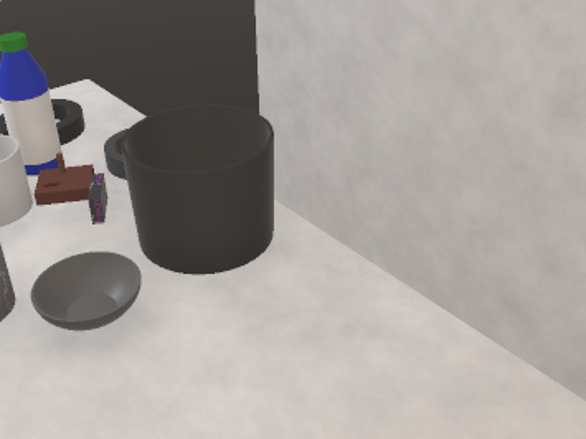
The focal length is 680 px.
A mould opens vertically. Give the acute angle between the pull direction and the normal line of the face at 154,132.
about 88°

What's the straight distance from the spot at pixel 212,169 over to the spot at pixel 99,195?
about 121 millimetres

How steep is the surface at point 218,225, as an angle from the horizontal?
about 88°

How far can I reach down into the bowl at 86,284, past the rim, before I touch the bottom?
about 28 millimetres

